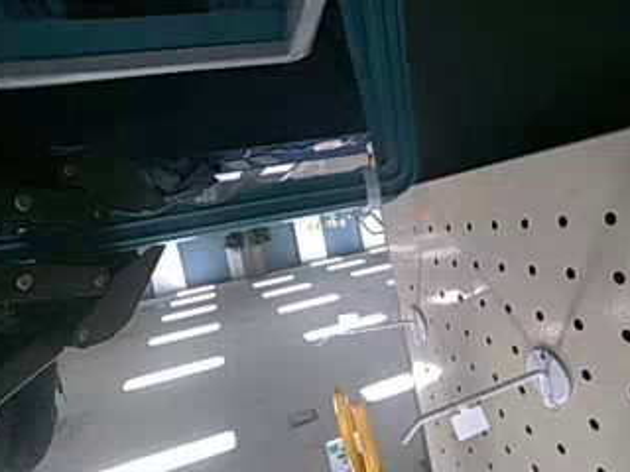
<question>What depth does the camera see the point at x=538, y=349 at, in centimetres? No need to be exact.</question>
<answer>25</answer>
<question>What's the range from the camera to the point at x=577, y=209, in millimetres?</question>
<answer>208</answer>
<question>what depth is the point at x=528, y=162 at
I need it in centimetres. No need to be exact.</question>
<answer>24</answer>
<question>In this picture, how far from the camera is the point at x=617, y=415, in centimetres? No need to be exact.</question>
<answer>21</answer>
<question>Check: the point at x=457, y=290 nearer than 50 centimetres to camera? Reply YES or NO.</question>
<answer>YES</answer>
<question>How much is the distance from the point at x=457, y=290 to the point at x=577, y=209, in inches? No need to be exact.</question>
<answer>6</answer>
